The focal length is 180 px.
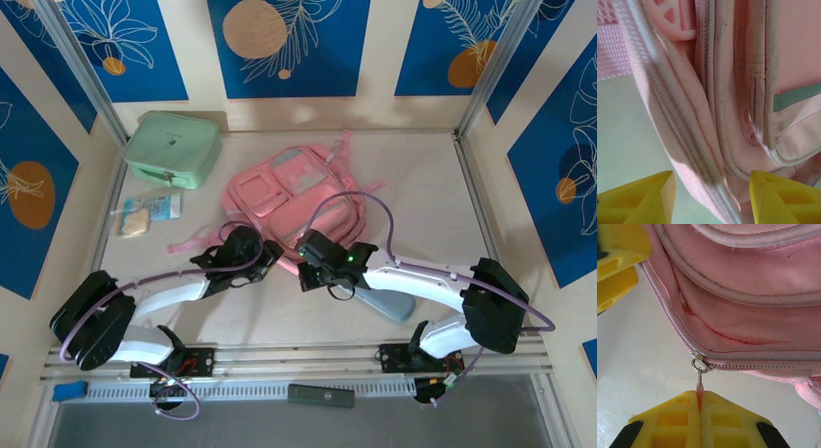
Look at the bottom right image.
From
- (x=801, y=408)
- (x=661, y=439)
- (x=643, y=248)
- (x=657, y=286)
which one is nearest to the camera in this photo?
(x=661, y=439)

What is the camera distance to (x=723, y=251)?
13.7cm

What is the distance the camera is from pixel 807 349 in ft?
0.378

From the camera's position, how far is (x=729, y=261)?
0.454 ft

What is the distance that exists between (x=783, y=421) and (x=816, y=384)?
54 millimetres

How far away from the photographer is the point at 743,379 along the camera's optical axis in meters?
0.164

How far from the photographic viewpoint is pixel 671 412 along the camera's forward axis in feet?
0.233

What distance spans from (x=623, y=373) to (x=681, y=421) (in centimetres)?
14.4

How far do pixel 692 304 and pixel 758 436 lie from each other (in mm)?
103

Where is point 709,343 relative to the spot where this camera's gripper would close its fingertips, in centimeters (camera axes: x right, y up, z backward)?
(0.5, 2.9, -2.8)

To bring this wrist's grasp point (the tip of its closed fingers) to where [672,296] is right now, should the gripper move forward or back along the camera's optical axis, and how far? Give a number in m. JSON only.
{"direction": "forward", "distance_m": 0.034}

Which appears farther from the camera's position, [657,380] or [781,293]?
[657,380]

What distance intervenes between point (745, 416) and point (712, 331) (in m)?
0.074

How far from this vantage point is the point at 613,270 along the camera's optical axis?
0.267 feet

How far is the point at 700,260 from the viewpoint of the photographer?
0.137 m

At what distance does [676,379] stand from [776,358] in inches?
3.99

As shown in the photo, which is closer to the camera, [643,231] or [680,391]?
[643,231]

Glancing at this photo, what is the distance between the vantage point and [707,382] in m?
0.171

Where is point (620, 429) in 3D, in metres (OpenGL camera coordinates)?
(-0.097, -0.102, -0.193)

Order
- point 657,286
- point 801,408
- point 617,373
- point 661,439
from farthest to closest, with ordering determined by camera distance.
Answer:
point 617,373 > point 801,408 > point 657,286 > point 661,439

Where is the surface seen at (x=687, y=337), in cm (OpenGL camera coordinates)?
(-1.4, -0.1, -11.8)

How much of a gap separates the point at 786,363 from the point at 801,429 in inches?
3.23

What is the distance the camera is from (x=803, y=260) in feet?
0.418

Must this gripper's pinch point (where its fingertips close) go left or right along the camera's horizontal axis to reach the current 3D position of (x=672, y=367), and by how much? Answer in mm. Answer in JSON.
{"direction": "left", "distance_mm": 31}

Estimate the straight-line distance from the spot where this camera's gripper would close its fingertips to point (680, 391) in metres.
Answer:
0.089

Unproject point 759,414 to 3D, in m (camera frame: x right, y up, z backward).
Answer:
(0.044, -0.068, -0.163)

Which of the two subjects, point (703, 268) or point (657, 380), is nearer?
point (703, 268)
